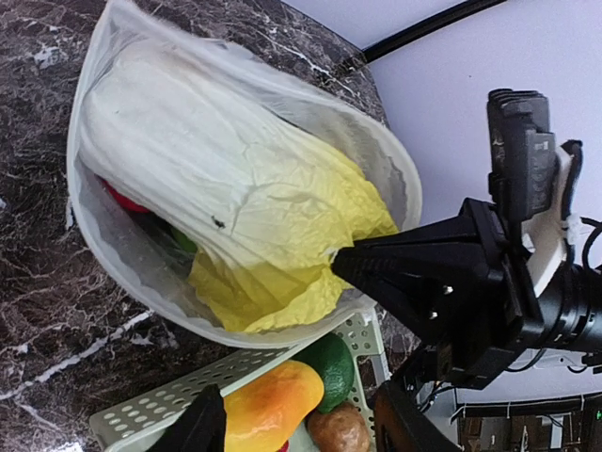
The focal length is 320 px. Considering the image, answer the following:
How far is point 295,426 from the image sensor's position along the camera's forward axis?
20.9 centimetres

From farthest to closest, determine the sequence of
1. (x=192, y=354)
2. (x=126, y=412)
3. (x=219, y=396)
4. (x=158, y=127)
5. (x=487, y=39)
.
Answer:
(x=487, y=39) > (x=192, y=354) > (x=126, y=412) > (x=158, y=127) > (x=219, y=396)

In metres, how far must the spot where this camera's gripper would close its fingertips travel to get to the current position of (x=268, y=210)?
0.086

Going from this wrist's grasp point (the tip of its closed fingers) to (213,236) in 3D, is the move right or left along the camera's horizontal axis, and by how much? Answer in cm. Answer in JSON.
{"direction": "left", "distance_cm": 4.0}

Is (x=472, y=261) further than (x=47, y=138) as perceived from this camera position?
No

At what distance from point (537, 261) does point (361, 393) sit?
288 mm

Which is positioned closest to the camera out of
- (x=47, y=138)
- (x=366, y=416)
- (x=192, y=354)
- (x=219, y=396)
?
(x=219, y=396)

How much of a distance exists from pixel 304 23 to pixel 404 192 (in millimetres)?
535

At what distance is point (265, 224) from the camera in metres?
0.152

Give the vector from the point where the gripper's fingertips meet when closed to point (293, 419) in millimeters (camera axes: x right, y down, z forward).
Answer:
(-2, 84, 112)

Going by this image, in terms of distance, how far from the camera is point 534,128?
0.304 ft

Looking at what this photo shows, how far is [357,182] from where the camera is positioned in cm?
17.1

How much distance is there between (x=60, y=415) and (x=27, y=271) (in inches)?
4.21

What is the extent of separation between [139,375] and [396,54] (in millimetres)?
903

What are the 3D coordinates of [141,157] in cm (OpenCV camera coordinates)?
(-6.1, -2.8, 11.9)

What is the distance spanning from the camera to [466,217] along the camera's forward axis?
16.6 centimetres

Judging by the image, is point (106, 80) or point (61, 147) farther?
point (61, 147)

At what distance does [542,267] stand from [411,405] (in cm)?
10.5

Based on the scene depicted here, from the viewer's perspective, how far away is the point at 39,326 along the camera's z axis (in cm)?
17.2

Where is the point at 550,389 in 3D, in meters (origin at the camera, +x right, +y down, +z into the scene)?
(0.646, 0.406, 0.555)

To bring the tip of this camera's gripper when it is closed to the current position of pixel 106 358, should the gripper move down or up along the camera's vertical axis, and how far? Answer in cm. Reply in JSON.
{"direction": "down", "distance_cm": 4.5}

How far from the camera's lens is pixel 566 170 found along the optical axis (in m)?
0.094

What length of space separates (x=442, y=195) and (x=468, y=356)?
0.676 m

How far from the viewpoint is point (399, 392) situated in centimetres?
7.9

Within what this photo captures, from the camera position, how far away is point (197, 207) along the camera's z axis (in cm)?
13.8

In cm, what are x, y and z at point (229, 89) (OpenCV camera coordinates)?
(-2.8, -6.1, 13.4)

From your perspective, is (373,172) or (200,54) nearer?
(200,54)
